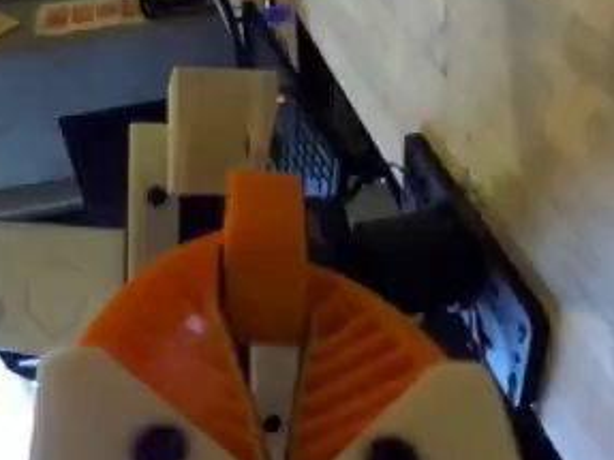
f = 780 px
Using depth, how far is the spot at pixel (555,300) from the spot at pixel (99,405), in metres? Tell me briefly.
From the spot at pixel (555,300) to the spot at pixel (99,405) it is 0.292 m.

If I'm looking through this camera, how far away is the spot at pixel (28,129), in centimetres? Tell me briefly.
The distance between the lens and the spot at pixel (28,129) is 307.8 cm.

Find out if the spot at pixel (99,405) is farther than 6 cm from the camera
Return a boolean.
true

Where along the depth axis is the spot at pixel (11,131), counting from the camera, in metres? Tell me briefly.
Looking through the camera, the spot at pixel (11,131) is about 3.068 m away.

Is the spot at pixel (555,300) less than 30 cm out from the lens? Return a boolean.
false

